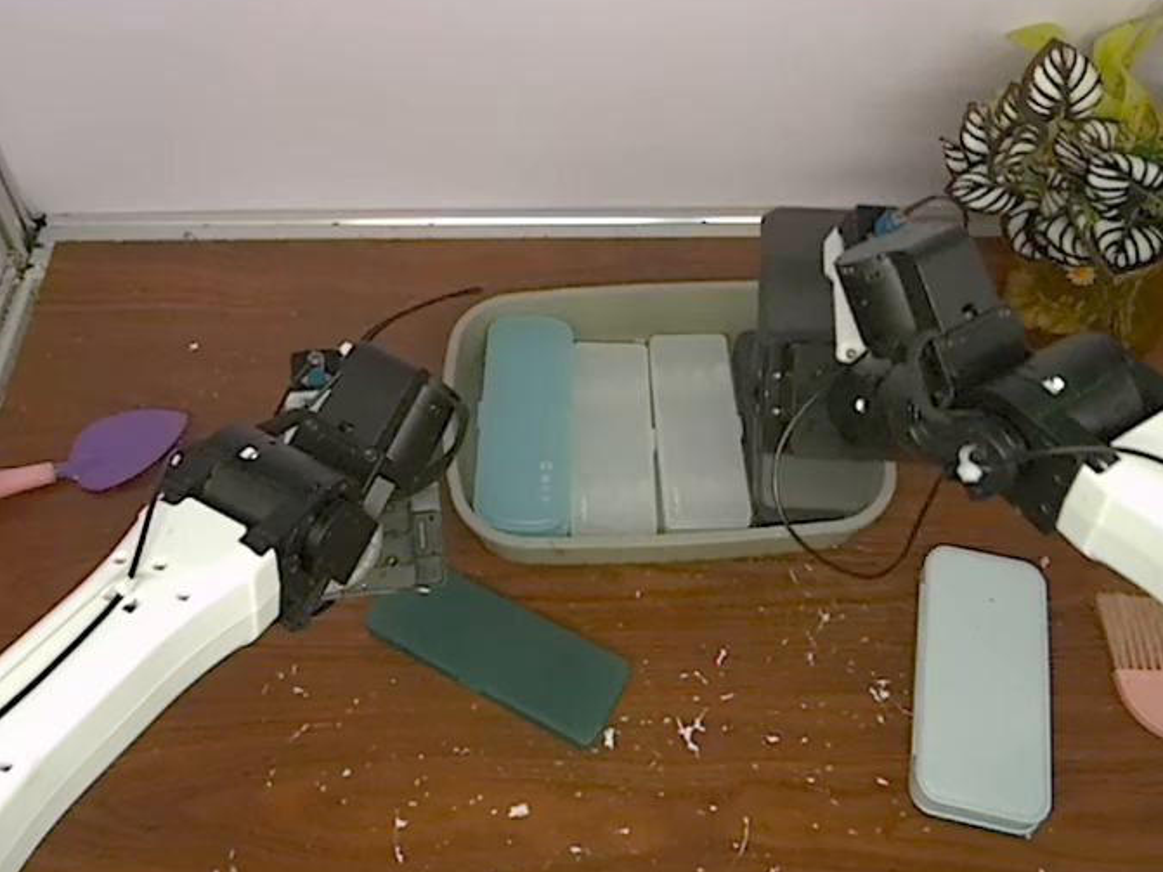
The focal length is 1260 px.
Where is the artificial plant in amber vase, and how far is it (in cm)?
(1111, 172), 89.3 cm
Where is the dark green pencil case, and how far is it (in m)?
(527, 661), 0.935 m
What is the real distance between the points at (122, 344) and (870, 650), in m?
0.704
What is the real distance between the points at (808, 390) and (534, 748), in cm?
35.3
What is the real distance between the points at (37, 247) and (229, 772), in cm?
60.8
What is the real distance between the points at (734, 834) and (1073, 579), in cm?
34.1
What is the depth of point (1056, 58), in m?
0.948
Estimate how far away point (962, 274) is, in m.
0.599
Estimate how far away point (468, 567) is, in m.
0.979
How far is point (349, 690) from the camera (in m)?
0.935
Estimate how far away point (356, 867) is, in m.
0.859
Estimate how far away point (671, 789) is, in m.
0.885
